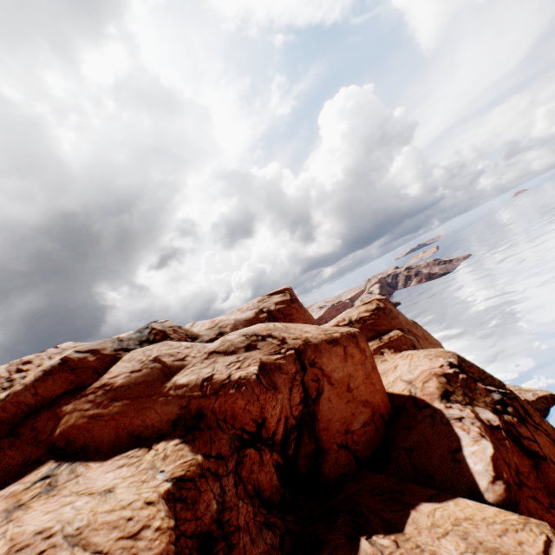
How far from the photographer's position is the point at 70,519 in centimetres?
969

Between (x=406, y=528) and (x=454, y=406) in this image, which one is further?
(x=454, y=406)

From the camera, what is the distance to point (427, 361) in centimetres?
2553

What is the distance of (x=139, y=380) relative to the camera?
1842cm

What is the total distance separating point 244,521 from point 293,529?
276 cm

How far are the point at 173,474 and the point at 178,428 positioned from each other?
137 inches

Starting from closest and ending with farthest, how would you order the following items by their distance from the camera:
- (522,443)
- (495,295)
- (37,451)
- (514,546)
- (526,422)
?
(514,546), (37,451), (522,443), (526,422), (495,295)

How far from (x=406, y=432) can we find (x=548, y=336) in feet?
144

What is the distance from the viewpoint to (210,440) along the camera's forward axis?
15.3 metres

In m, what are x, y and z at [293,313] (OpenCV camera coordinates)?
(1.76, 3.94, 30.38)

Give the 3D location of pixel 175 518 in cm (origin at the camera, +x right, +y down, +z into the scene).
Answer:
(-414, 978, 1128)

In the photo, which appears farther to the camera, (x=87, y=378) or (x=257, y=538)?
(x=87, y=378)

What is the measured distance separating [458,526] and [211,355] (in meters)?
16.3

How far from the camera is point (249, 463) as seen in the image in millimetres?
15367

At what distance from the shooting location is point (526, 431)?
1858 cm

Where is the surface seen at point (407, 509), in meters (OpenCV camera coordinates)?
(6.24, 11.17, 13.37)

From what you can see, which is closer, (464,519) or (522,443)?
(464,519)

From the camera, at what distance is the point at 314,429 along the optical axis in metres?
19.4

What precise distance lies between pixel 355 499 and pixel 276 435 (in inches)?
202

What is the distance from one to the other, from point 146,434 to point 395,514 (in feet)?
44.5

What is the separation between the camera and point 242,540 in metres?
12.2

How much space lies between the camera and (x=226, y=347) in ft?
69.8

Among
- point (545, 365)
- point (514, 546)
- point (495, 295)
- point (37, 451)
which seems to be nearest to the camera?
point (514, 546)
